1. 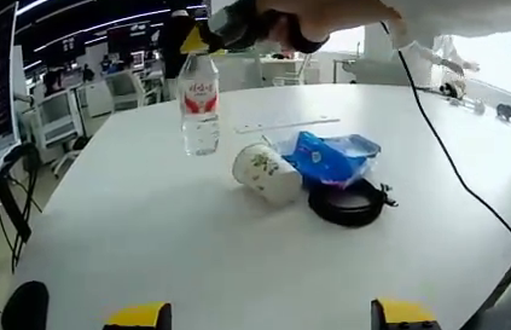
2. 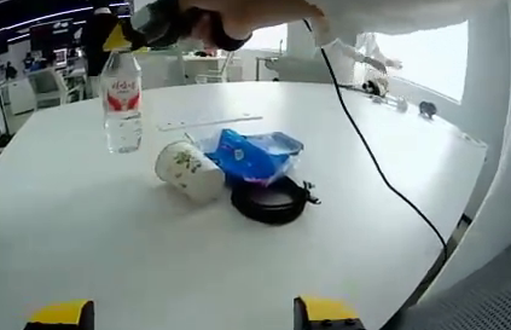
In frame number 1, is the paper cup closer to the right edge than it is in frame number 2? yes
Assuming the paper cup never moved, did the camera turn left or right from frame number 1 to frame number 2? right
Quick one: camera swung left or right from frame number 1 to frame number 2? right
